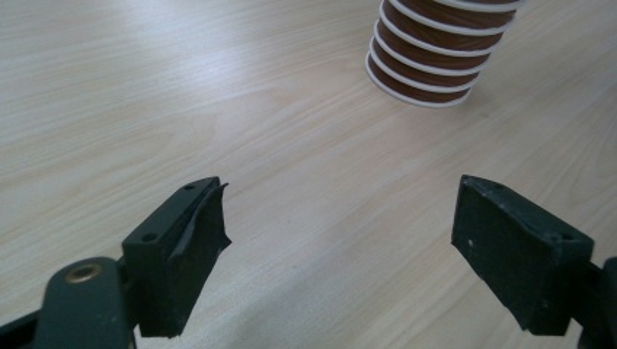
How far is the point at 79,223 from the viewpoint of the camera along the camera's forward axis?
15.7cm

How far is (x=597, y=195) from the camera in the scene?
202 millimetres

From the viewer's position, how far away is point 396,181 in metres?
0.19

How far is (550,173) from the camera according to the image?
20.9 cm

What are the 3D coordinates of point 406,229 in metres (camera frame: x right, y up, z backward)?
(0.054, -0.030, -0.173)

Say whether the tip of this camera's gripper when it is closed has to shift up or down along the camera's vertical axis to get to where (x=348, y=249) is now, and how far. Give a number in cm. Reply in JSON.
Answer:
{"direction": "down", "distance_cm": 3.1}

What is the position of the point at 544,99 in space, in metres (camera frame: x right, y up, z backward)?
(0.195, 0.062, -0.259)

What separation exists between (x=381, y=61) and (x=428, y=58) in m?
0.04

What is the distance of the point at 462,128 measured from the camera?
227mm

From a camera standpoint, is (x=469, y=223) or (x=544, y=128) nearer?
(x=469, y=223)

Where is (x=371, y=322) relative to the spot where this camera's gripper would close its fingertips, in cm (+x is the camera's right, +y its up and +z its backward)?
(1.9, -6.0, -3.0)

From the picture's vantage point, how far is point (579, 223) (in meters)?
0.19

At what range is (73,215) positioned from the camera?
159mm

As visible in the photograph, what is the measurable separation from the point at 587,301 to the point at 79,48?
1.039ft

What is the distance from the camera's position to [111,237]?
15.5 cm

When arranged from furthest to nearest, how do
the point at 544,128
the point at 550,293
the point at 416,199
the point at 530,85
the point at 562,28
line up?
the point at 562,28 → the point at 530,85 → the point at 544,128 → the point at 416,199 → the point at 550,293

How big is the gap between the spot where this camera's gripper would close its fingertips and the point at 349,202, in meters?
0.07

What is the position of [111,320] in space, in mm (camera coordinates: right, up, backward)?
(-31, -23, -50)

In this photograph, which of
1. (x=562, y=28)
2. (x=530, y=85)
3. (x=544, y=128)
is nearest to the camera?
(x=544, y=128)

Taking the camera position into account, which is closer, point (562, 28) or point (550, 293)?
point (550, 293)

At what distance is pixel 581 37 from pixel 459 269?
1.098 ft

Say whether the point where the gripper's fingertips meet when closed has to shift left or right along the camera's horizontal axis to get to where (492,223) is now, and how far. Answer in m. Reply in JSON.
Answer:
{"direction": "right", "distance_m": 0.037}

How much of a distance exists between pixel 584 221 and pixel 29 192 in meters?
0.31

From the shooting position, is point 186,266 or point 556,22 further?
point 556,22

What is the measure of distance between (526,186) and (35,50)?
359 millimetres

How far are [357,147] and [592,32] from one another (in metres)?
0.34

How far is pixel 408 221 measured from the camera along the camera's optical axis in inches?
6.95
